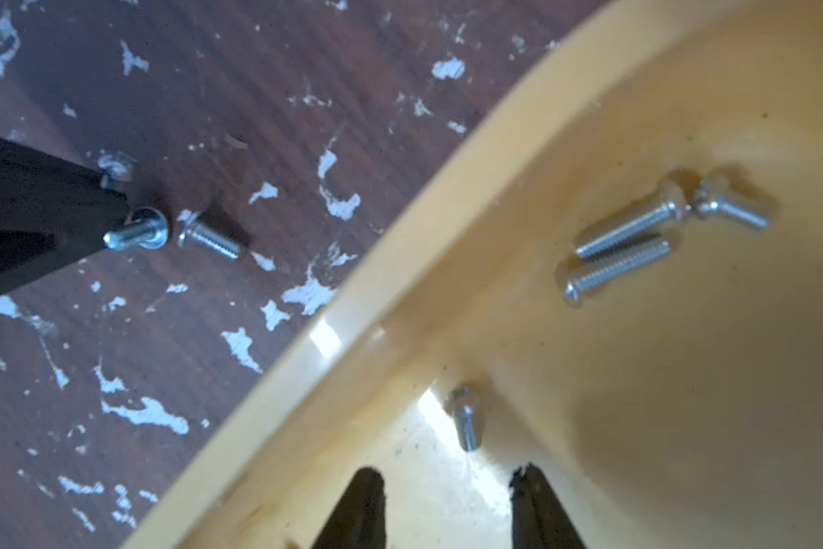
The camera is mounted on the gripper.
Question: In the end effector's frame, what is the left/right and up/down move toward the tray at <819, 406> in m?
Answer: right 0.077 m; up 0.016 m

Question: How far ahead of your fingertips is the tray at <819, 406>, counting only the way the gripper faces in m?
Answer: 0.009 m

